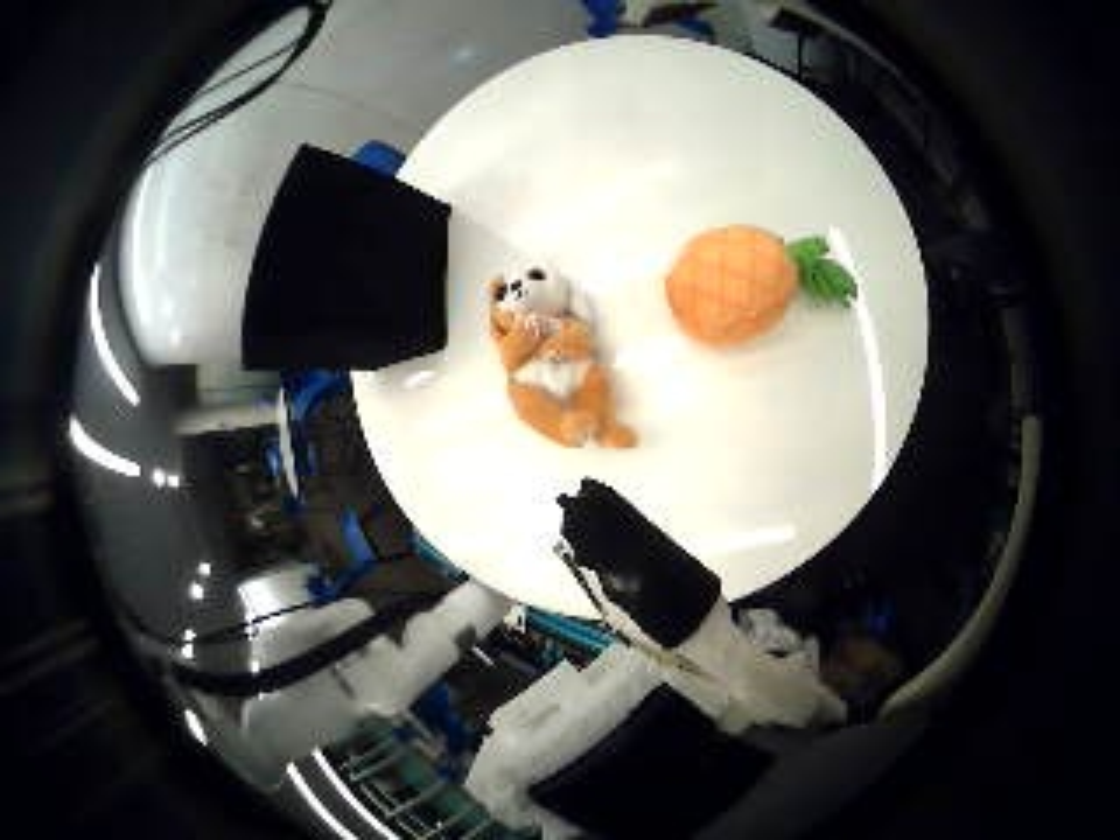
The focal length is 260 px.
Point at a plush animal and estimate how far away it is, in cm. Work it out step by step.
Pixel: (558, 386)
Endpoints: (507, 382), (593, 352)
Size in pixels = √((593 - 507)² + (382 - 352)²) = 91 px
True size ≈ 8.5 cm
Depth = focal length · true size / size in pixels = 260 · 8.5 / 91 = 24.3 cm
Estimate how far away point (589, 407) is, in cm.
22.8
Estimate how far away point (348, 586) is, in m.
1.23
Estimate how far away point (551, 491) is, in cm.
31.2
